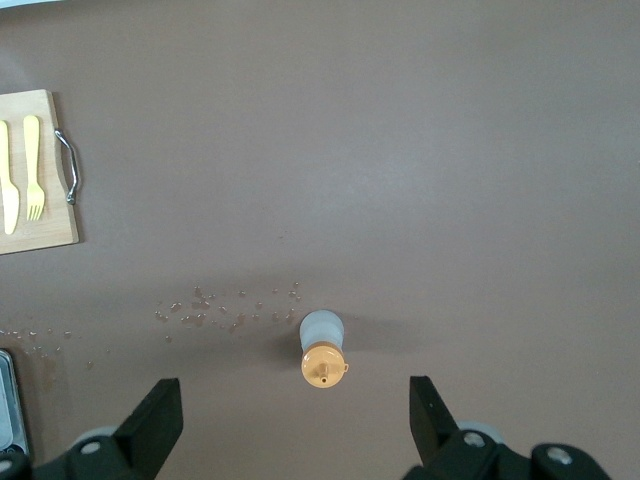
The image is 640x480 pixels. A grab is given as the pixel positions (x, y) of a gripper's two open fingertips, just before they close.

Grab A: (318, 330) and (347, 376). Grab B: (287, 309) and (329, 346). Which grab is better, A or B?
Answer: A

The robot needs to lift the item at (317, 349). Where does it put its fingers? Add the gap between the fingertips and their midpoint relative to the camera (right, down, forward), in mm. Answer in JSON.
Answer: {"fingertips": [[294, 360], [354, 358]], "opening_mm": 77, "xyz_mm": [2, 151, 494]}

